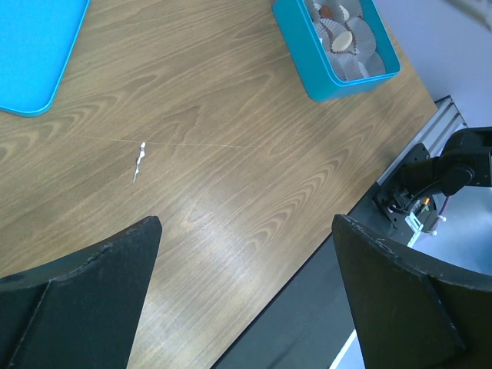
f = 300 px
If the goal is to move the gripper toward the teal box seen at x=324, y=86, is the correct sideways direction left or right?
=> right
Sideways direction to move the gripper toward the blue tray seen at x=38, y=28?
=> left
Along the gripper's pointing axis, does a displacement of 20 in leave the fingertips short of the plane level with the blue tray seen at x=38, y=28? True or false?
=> false
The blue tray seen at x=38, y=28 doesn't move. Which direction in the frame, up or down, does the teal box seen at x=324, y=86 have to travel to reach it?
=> up
